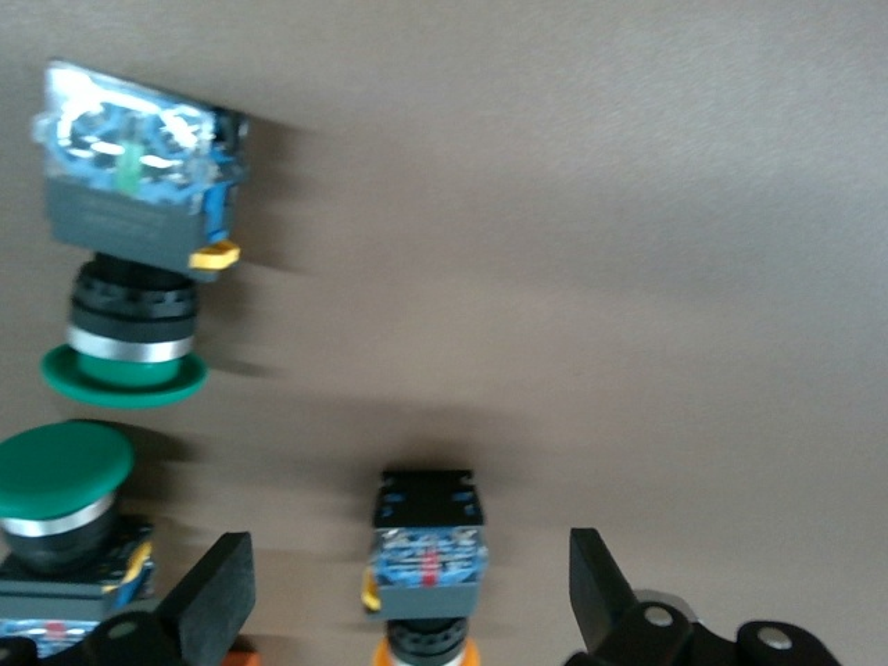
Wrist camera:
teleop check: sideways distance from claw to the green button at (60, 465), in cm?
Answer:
10.3 to the left
